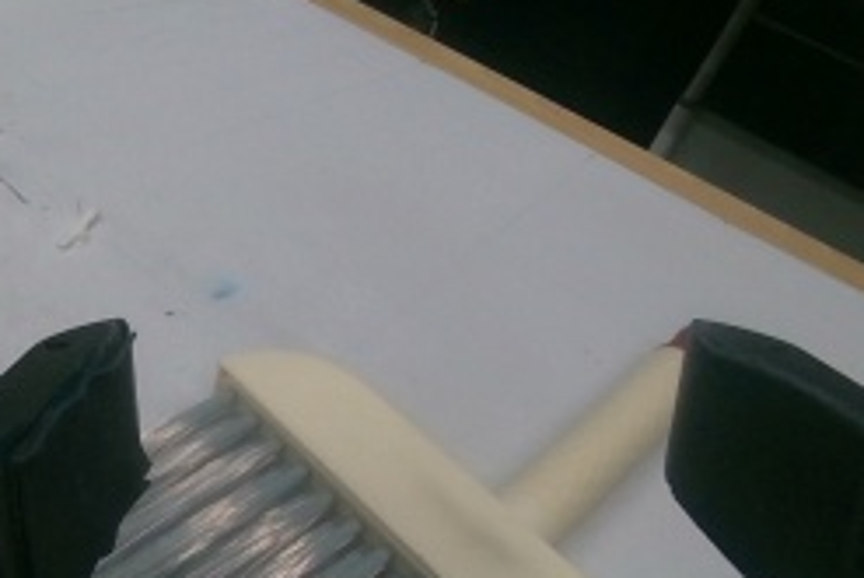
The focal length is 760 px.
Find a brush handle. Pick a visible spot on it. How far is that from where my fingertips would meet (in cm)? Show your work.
Where the fingertips would meet: pixel (405, 387), depth ≈ 11.2 cm
Brush handle: pixel (610, 439), depth ≈ 24.9 cm
Forward = object depth - fingertip depth = 24.9 - 11.2 = 13.7 cm
Right of the fingertips ≈ 7.8 cm
Down from the fingertips ≈ 2.5 cm
Total distance = √(forward² + right² + down²) = √(13.7² + 7.8² + 2.5²) = 16.0 cm
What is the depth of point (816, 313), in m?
0.363
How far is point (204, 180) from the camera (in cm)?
30.3
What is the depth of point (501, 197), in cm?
36.2
